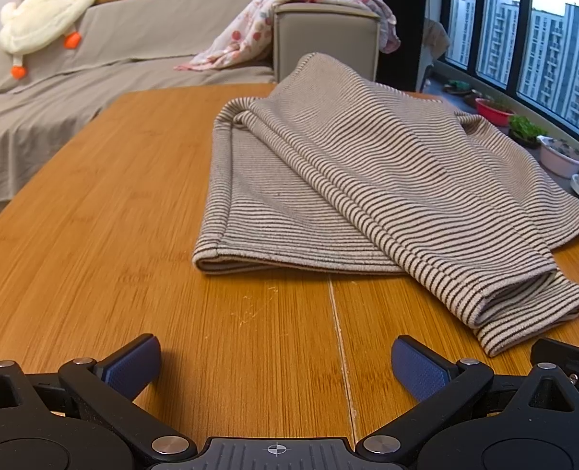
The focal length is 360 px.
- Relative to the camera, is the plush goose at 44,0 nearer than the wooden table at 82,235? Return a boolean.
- false
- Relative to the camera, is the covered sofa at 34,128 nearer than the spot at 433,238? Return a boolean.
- false
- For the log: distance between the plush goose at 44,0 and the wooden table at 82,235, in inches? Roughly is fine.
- about 61 in
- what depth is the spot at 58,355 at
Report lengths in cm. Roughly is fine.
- about 14 cm
